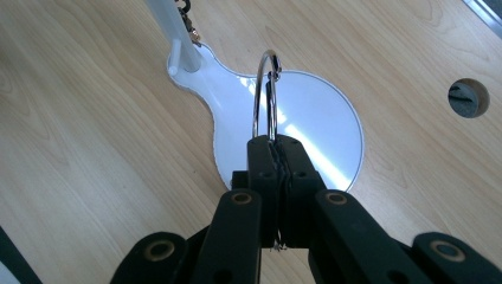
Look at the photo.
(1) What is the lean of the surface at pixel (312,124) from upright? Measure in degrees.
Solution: 90
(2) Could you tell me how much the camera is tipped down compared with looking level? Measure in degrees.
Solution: 83
